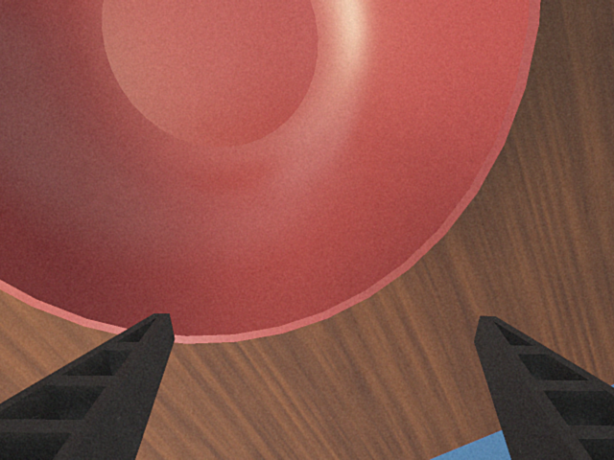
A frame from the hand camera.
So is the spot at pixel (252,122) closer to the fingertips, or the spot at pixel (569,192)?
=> The spot at pixel (252,122)
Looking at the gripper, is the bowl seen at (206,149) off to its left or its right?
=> Left
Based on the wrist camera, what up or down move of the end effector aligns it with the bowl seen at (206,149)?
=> Up 1.2 cm
